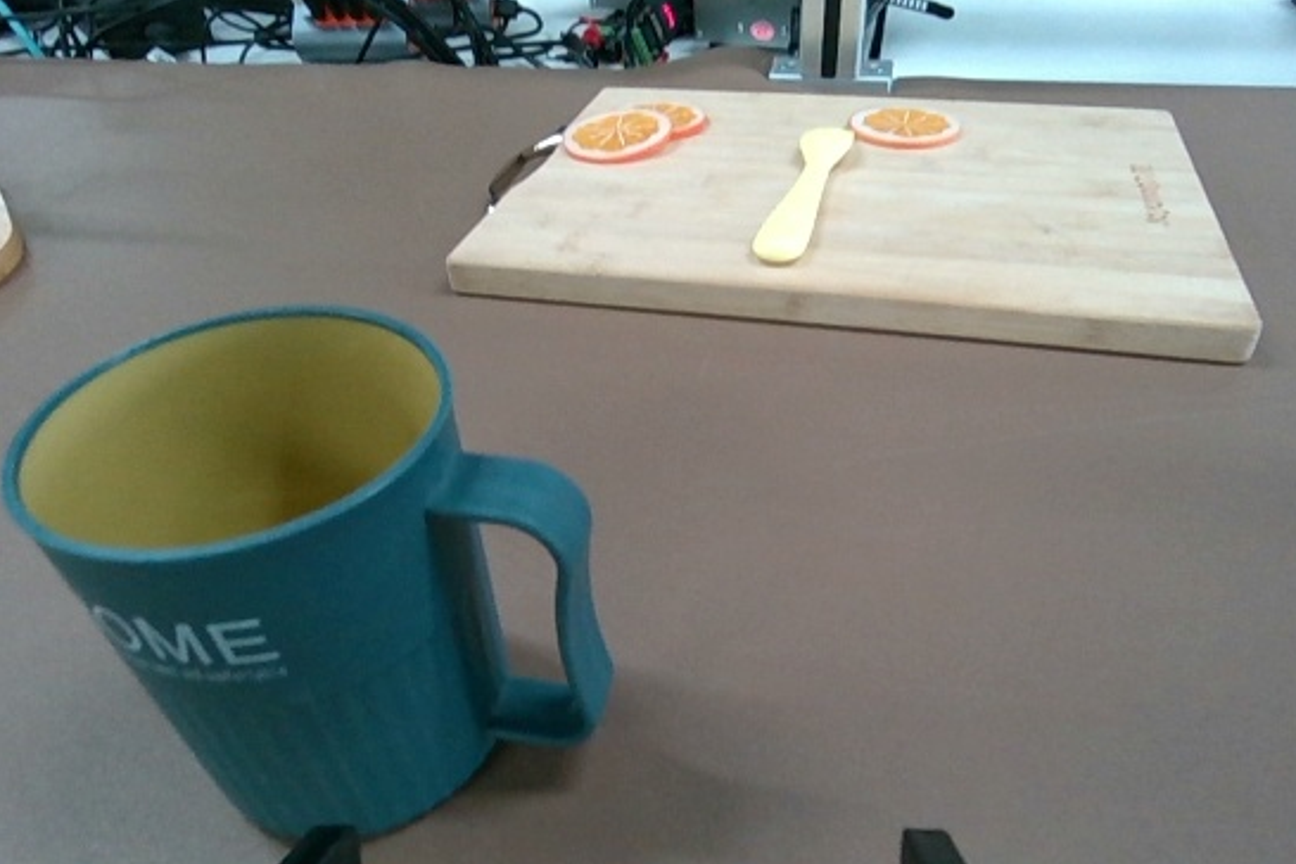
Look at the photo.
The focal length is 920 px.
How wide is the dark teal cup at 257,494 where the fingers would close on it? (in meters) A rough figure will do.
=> approximately 0.08 m
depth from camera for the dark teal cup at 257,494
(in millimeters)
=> approximately 229 mm
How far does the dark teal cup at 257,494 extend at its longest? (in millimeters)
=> approximately 120 mm
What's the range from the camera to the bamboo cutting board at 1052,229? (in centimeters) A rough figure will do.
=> approximately 40 cm
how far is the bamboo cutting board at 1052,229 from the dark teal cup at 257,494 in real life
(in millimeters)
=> approximately 342 mm
